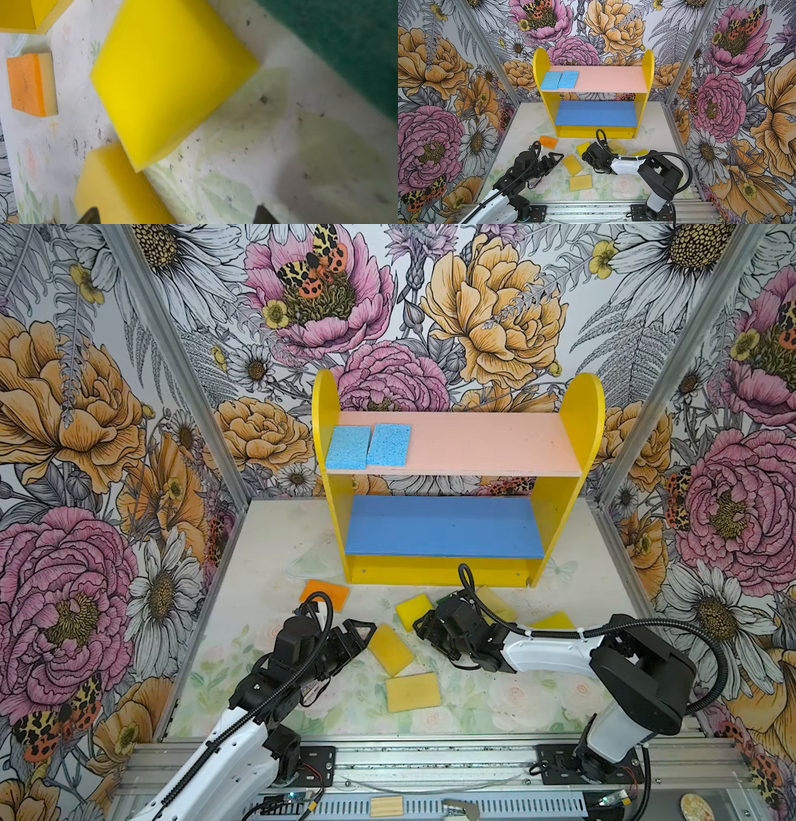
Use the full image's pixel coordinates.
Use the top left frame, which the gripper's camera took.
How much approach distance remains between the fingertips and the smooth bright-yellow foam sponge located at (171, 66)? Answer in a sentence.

Looking down the gripper's axis, the fingertips are behind the smooth bright-yellow foam sponge located at (171, 66) by 3.3cm.

